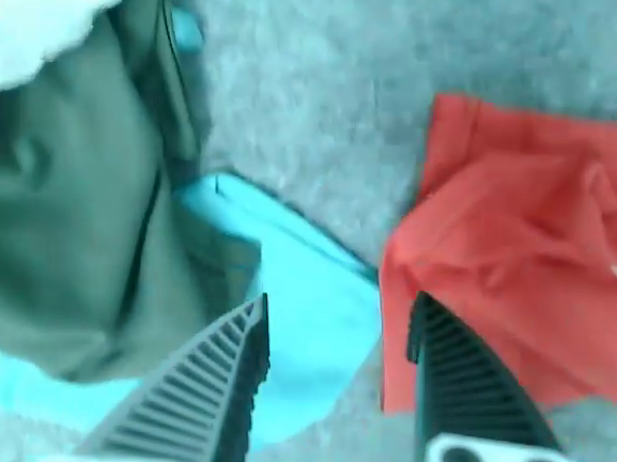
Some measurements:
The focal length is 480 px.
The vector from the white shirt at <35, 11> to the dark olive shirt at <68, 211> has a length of 6.6cm.
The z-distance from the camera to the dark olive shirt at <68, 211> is 17.6cm.
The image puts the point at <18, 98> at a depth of 16.8cm.
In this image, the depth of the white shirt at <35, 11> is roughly 14.5cm.
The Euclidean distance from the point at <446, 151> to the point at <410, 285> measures 6.1cm.
